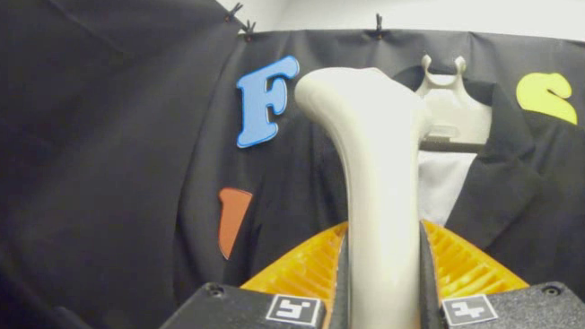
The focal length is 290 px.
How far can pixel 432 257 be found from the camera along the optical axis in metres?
0.103

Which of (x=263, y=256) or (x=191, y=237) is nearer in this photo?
(x=263, y=256)

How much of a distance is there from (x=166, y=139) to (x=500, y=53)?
45.27 inches

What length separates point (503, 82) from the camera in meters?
0.639

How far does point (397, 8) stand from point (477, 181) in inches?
56.61

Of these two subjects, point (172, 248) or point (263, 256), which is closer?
point (263, 256)

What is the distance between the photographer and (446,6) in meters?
1.068

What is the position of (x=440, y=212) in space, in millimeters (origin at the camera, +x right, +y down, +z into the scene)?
(130, 56, 237)

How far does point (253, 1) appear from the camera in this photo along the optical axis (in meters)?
1.545

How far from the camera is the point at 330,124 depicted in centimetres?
15.4

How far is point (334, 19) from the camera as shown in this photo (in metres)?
1.452

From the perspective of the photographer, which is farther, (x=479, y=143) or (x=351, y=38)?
(x=351, y=38)

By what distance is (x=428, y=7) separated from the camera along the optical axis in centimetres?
112.5

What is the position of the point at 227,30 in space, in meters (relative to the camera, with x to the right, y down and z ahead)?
(-0.316, -0.611, 1.082)

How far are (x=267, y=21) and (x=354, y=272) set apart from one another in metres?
1.932

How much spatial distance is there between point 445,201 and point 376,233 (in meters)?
0.161

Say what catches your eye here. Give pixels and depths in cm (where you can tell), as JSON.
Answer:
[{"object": "pale hanger", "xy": [446, 93]}, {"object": "garment steamer", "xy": [377, 201], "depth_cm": 12.2}, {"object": "white shirt", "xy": [442, 183], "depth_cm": 24.6}, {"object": "dark jacket", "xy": [543, 183], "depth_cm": 19.8}]

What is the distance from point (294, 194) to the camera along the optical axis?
0.309 metres
